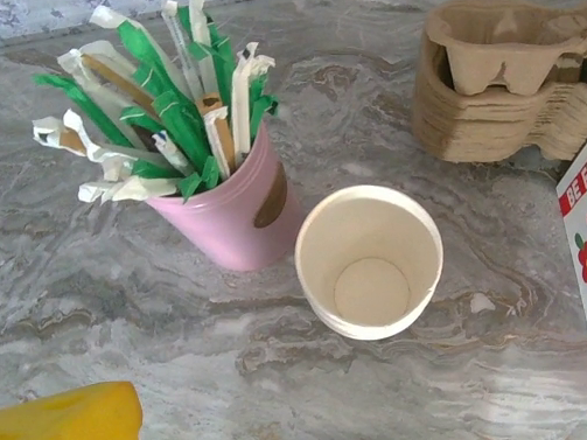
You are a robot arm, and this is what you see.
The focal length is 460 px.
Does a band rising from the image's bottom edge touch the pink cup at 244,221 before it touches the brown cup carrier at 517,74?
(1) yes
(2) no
1
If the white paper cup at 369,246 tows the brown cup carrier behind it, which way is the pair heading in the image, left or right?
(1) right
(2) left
2
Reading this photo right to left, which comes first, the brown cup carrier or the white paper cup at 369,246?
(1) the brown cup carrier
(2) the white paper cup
1
